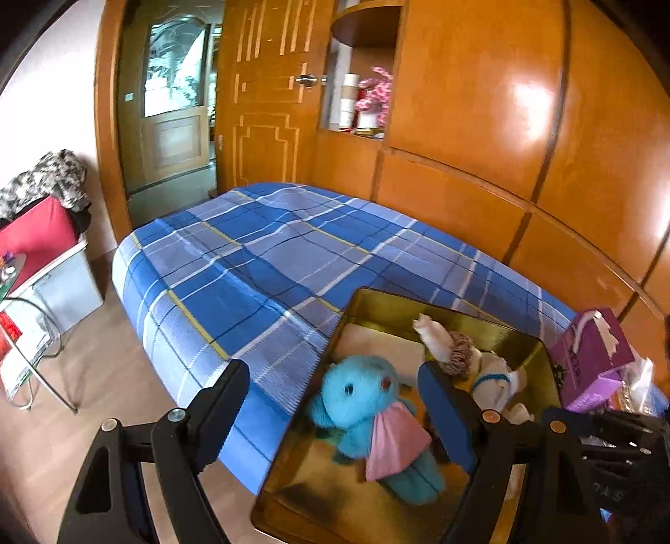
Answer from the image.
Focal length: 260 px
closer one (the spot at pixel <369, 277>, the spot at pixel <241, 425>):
spot at pixel <241, 425>
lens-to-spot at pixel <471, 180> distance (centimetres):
48
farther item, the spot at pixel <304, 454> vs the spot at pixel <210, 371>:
spot at pixel <210, 371>
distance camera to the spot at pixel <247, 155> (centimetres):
138
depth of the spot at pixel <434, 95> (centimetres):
42
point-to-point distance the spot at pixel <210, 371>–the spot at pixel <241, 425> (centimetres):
7
